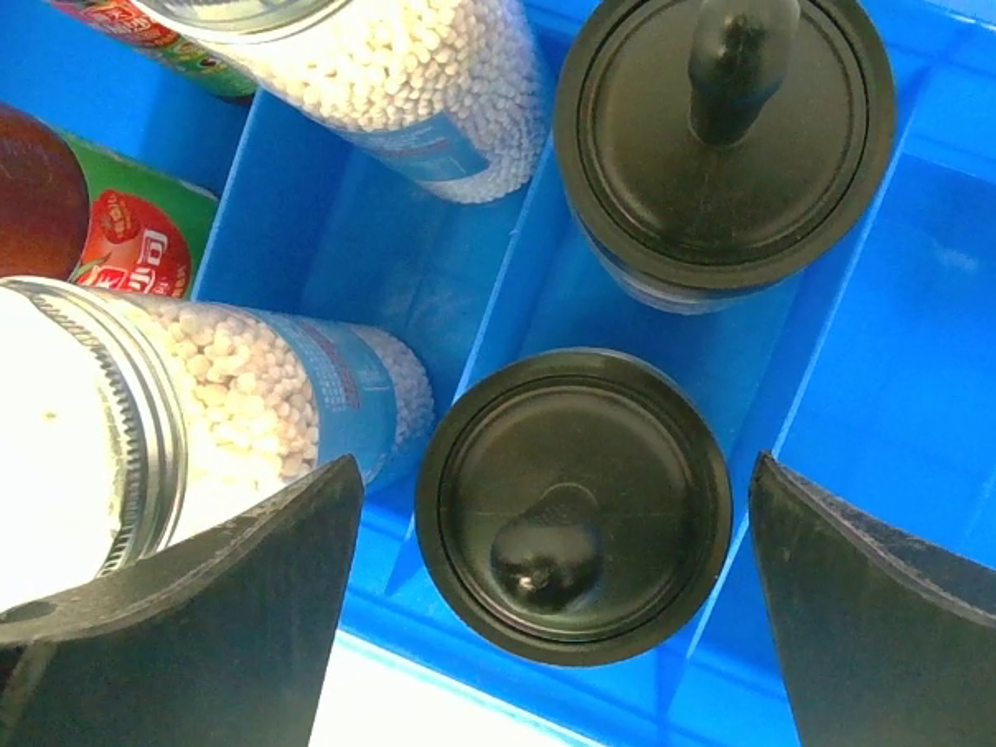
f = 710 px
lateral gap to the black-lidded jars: right: 1.2 inches
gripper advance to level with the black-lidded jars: 1.2 inches
